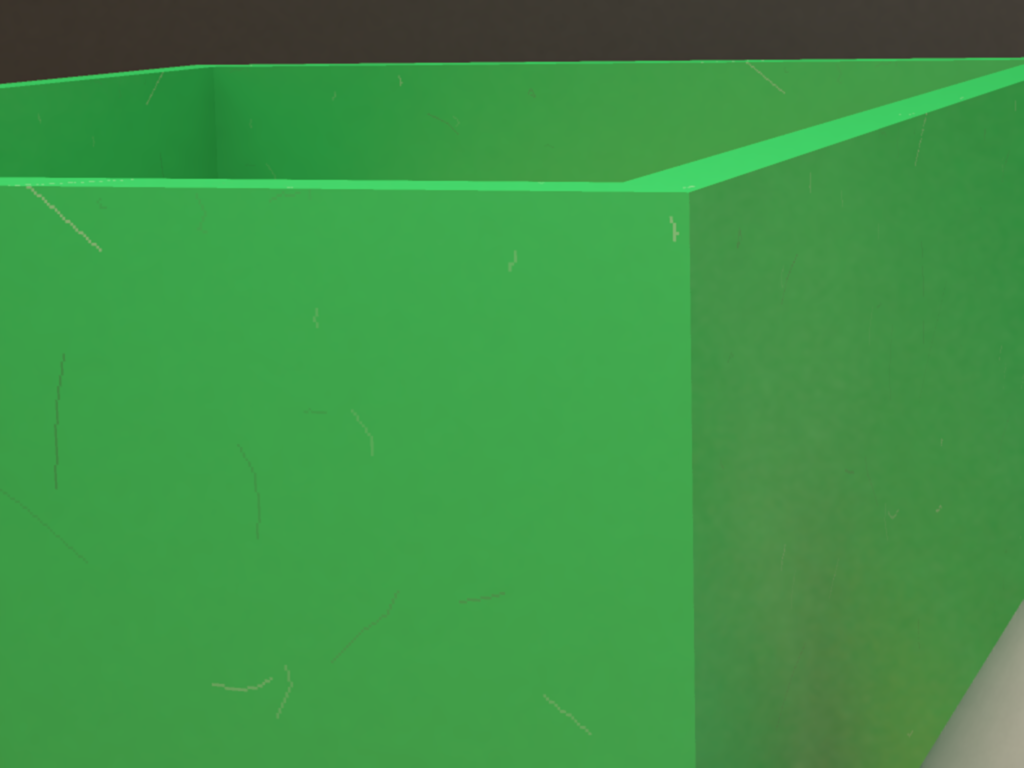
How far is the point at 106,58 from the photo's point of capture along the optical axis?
1.043 m

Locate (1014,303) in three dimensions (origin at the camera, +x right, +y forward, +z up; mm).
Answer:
(108, 535, 17)

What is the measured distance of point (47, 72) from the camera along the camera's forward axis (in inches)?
41.29

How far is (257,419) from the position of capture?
319 mm

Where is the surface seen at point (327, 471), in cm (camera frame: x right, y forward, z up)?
(-2.3, 31.7, -1.1)

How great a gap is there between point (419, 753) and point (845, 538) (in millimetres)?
93

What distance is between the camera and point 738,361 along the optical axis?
0.319 m

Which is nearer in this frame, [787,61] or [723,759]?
[723,759]

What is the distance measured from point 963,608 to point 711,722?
0.186 metres

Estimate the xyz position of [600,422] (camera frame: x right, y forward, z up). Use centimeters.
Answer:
(1.1, 30.3, -0.5)

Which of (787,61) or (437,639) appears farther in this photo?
(787,61)

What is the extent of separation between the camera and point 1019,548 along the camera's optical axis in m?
0.554

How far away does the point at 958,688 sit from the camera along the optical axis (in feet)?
1.591

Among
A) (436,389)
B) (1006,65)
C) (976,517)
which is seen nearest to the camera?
(436,389)

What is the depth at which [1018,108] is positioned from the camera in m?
0.530

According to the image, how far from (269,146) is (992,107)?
275mm

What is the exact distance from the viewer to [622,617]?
1.005 ft

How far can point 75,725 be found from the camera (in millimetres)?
336

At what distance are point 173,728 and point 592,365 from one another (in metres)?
0.078

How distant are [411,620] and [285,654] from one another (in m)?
0.019

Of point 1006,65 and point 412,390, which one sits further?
point 1006,65

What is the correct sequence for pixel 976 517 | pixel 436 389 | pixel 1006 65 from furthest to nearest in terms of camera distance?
1. pixel 1006 65
2. pixel 976 517
3. pixel 436 389
